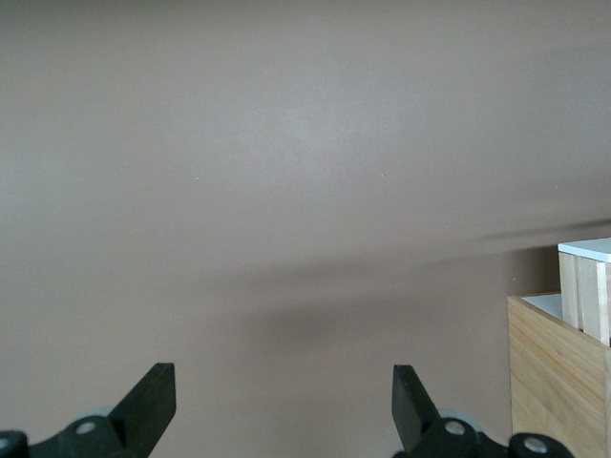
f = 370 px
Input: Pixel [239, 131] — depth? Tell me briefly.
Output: I'd estimate 53.9 cm.
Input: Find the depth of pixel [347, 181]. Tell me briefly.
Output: Somewhere near 54.6 cm.
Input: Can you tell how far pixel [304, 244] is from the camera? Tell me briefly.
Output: It's 56.2 cm away.
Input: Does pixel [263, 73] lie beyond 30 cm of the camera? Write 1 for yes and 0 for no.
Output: 1
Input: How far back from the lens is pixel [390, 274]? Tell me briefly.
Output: I'd estimate 56.5 cm.
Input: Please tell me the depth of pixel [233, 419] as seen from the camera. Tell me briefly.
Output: Depth: 60.6 cm.
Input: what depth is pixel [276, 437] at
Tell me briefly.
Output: 61.0 cm.
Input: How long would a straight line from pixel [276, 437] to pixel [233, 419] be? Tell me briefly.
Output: approx 7.7 cm
